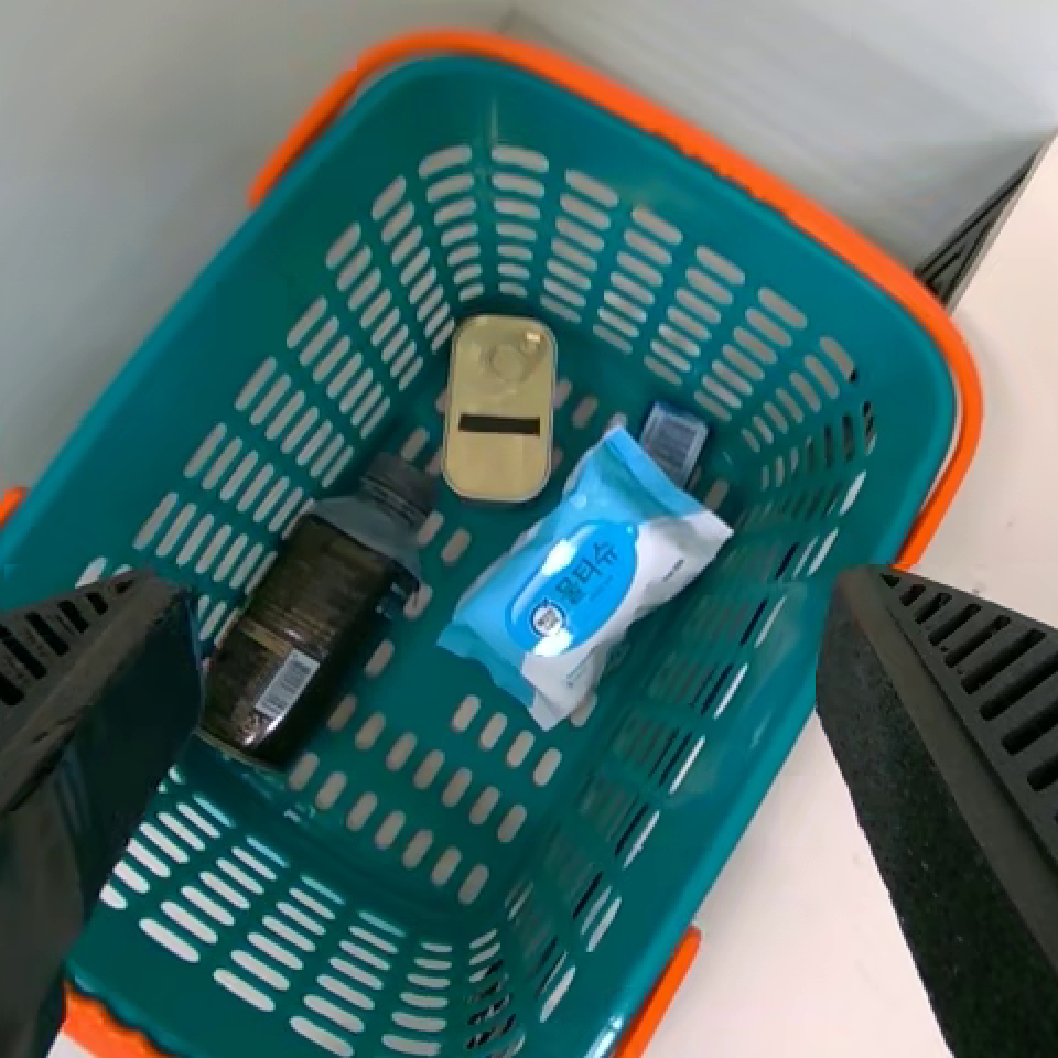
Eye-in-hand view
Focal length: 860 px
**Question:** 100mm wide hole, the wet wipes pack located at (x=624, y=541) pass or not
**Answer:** Yep.

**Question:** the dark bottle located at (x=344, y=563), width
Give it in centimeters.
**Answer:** That'd be about 5.8cm.

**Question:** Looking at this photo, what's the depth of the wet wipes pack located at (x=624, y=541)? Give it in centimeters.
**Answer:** 42.4cm or so.

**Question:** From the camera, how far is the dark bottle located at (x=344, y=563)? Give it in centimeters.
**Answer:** 41.4cm.

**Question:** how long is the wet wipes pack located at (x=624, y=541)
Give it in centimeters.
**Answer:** I make the wet wipes pack located at (x=624, y=541) about 14.0cm.

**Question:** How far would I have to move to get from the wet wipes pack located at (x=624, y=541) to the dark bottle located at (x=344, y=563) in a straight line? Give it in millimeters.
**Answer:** The distance is about 136mm.

